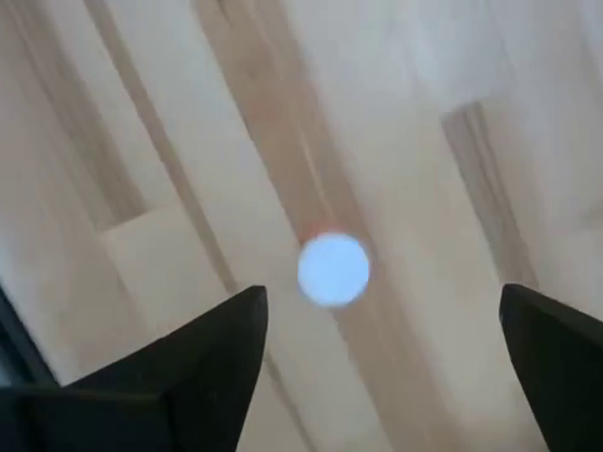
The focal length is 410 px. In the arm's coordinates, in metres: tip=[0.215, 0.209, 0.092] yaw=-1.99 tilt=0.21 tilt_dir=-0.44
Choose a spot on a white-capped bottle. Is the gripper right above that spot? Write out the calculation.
White-capped bottle: pixel (334, 269)
Where the gripper would land: (367, 262)
Offset right in the image ~ -0.012 m
Offset up in the image ~ -0.002 m
Image right, in the arm's axes = (cos(yaw), sin(yaw)) = (cos(-1.99), sin(-1.99)) = (-0.407, -0.913)
Image up, in the arm's axes = (-sin(yaw), cos(yaw)) = (0.913, -0.407)
Move = offset right * image right + offset up * image up = -0.012 * (-0.407, -0.913) + (-0.002) * (0.913, -0.407) = (0.003, 0.012) m
Goal = tip + move = (0.215, 0.209) + (0.003, 0.012) = (0.218, 0.221) m
Length of the move = sqrt(0.003**2 + 0.012**2) = 0.012 m
Lined up (within 0.02 m)? 0.012 < 0.02, so yes
